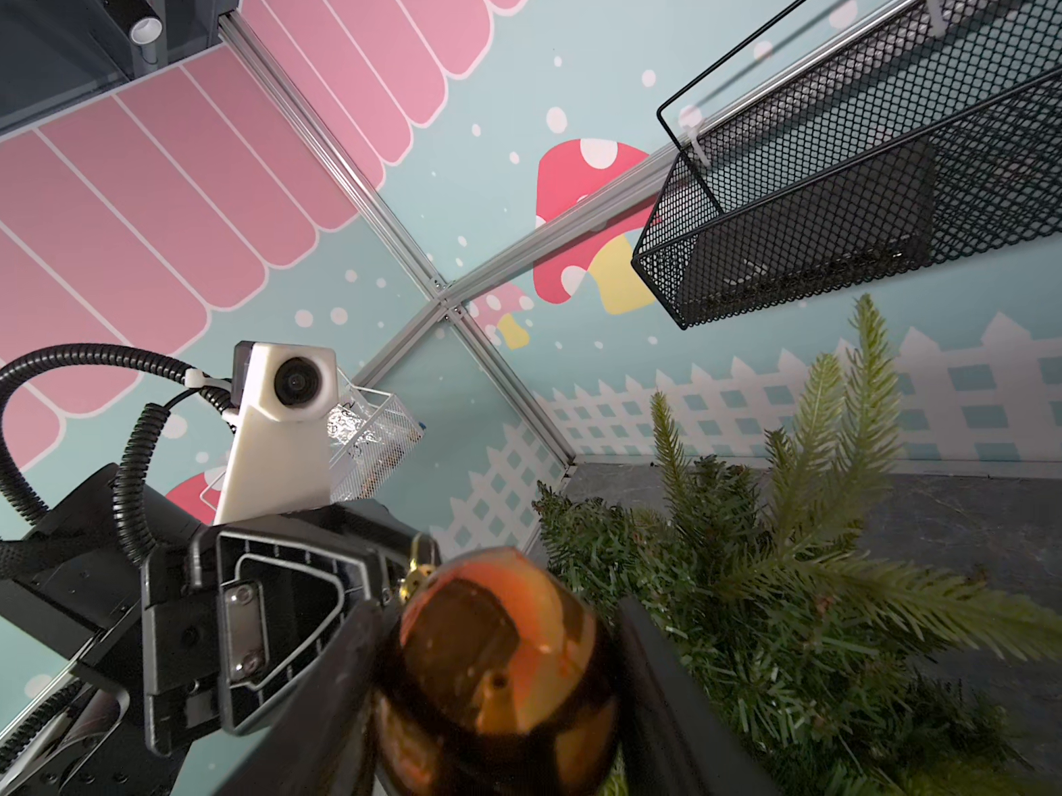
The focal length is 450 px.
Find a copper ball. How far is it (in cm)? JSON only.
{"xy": [494, 693], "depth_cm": 7.3}
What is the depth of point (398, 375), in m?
0.841
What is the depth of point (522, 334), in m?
0.859
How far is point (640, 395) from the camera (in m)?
0.776
